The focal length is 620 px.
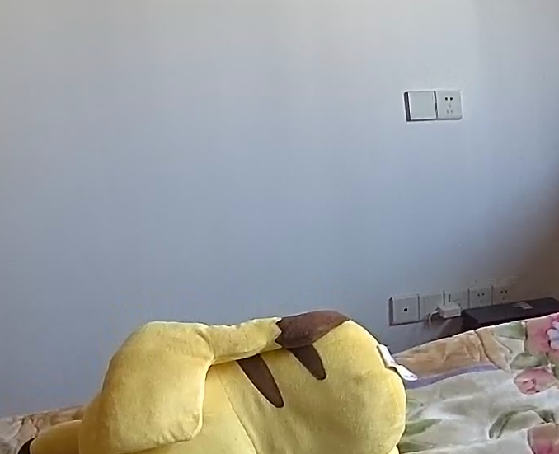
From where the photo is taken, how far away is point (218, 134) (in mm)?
1531

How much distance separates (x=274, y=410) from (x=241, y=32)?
3.668 ft

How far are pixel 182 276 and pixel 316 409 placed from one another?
3.272 feet

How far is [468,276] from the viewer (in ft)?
5.61

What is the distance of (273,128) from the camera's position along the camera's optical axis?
5.090 feet

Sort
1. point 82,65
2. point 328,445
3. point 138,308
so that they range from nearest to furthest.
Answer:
point 328,445 < point 82,65 < point 138,308

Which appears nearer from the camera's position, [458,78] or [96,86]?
[96,86]

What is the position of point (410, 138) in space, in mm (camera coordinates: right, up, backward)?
(345, 247, -1614)

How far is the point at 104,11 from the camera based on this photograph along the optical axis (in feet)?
4.69

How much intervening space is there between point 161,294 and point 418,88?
873mm

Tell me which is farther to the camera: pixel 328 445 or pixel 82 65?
pixel 82 65

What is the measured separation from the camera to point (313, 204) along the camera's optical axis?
160.1cm

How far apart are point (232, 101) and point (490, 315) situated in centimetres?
91.0

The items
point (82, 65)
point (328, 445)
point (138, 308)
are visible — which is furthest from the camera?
point (138, 308)

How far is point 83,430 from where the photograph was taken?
594 millimetres

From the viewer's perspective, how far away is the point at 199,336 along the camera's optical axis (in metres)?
0.63

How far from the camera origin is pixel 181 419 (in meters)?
0.57

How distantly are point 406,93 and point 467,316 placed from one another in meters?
0.65

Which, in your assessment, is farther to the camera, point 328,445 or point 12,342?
point 12,342

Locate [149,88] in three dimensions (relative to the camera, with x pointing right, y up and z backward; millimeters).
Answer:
(-313, 354, -1482)

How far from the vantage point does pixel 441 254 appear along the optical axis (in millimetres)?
1684

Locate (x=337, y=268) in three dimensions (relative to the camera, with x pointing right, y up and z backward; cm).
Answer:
(15.5, -10.9, -164.2)

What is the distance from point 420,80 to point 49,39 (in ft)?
3.11
